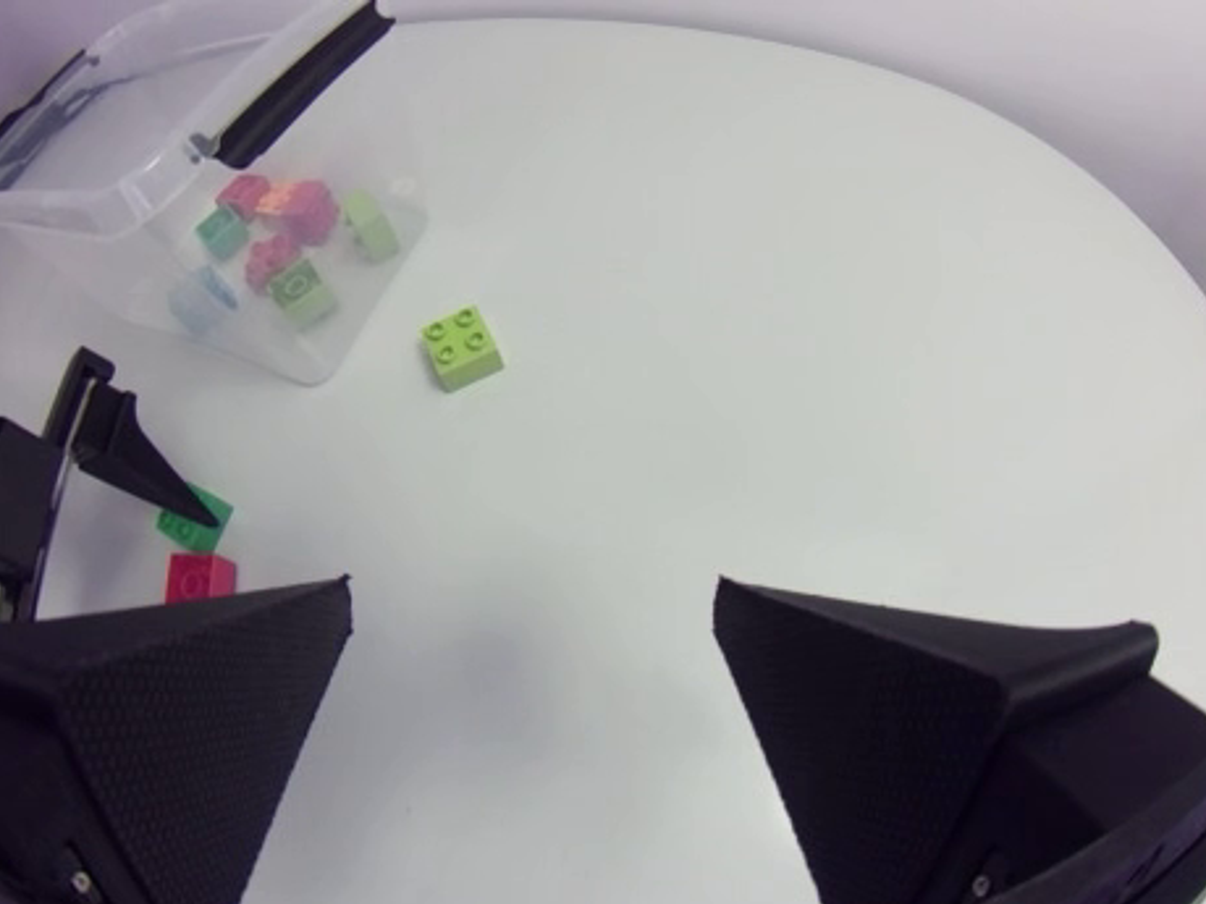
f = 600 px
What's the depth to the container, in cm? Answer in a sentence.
The container is at a depth of 17.6 centimetres.
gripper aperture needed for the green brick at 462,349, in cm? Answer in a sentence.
Width-wise, the green brick at 462,349 comes in at 3.2 centimetres.
